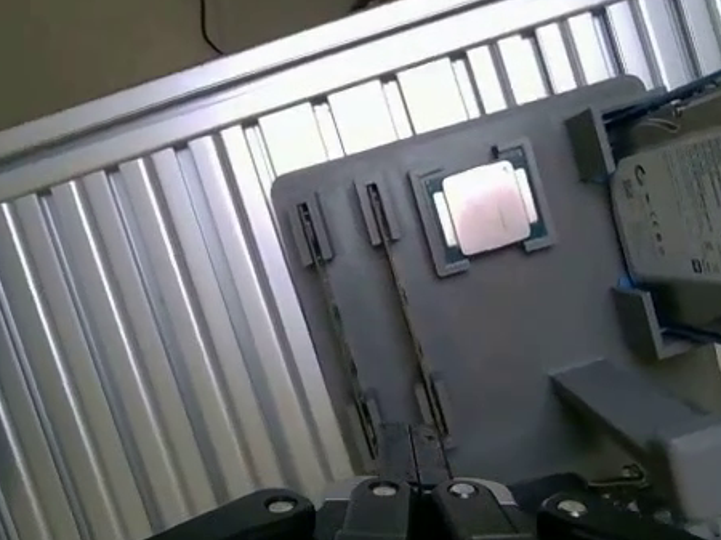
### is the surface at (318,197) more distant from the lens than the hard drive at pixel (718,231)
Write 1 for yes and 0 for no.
1

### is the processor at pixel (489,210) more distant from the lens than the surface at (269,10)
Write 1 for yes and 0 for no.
0

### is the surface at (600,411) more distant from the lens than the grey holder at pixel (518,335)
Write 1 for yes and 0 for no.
0

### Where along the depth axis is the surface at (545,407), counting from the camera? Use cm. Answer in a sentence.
The camera is separated from the surface at (545,407) by 34.3 centimetres.

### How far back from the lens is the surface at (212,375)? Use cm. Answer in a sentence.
Seen from the camera, the surface at (212,375) lies at a depth of 34.9 centimetres.

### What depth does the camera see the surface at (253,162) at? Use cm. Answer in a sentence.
Along the camera's viewing axis, the surface at (253,162) is 34.6 centimetres out.

